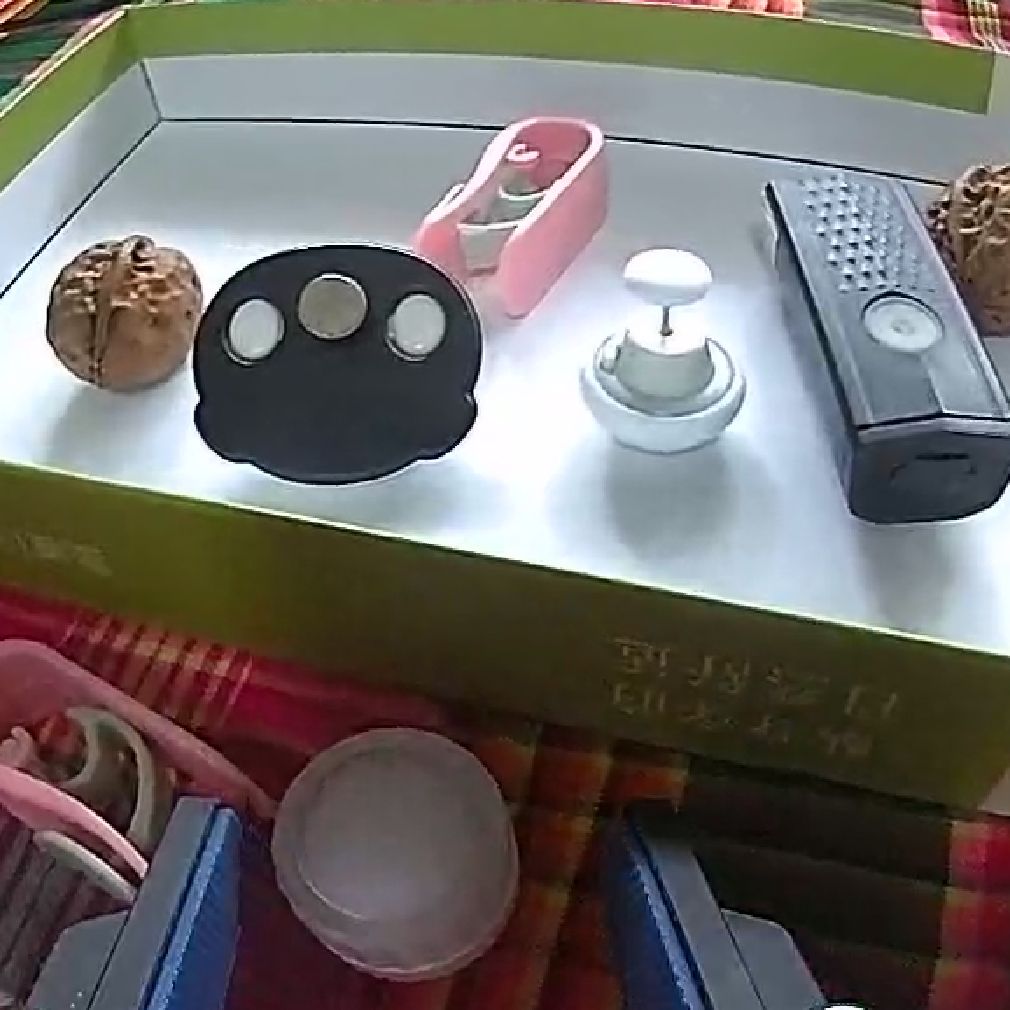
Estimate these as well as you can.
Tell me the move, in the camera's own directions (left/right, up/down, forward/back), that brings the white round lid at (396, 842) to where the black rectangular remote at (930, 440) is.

right: 73 mm, up: 48 mm, forward: 17 mm

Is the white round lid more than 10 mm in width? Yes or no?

yes

